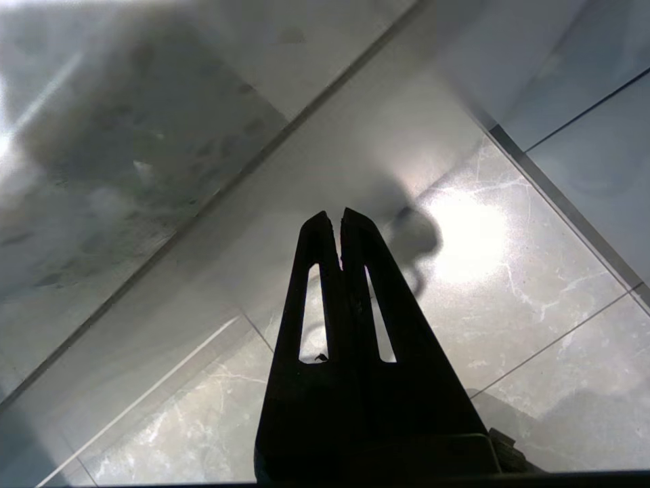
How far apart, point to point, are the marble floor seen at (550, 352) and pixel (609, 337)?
~10.4 cm
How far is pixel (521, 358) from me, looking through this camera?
~85.1 cm
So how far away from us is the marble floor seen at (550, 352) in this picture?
~83.9 cm
